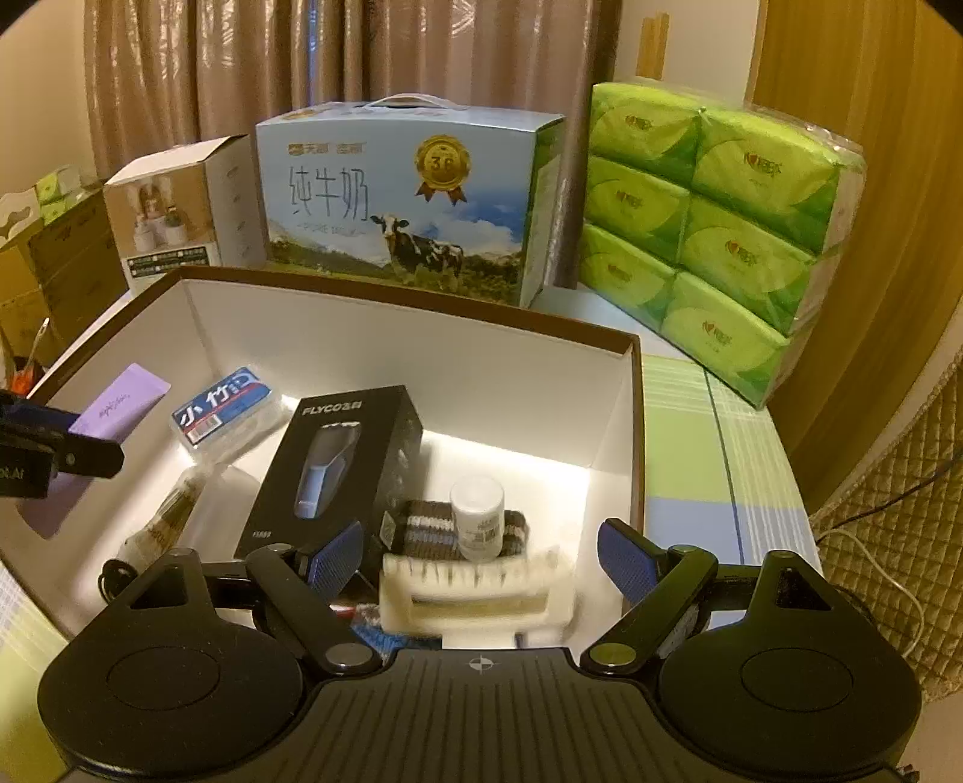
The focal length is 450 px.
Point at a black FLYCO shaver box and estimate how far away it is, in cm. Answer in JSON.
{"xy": [337, 464], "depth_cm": 22.9}
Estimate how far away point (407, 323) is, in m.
0.26
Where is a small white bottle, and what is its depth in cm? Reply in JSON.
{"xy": [479, 518], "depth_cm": 20.8}
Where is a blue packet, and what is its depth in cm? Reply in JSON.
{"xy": [226, 407], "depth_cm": 27.9}
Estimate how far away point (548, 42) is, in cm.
67.9
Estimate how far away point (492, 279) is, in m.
0.35
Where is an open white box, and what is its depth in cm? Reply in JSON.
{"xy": [422, 338], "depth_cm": 26.3}
